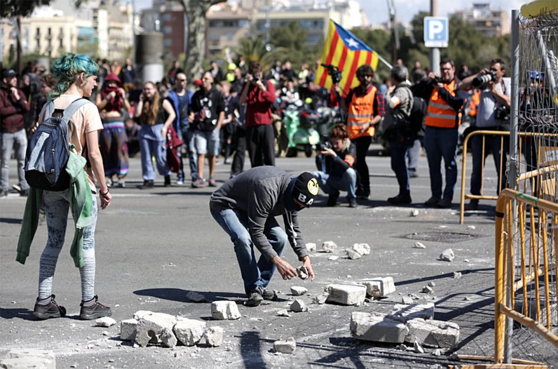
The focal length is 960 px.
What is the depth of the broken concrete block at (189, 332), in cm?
607.4
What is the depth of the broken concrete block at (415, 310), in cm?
660.5
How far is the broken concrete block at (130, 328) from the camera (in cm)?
621.1
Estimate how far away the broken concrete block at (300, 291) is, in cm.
765.2
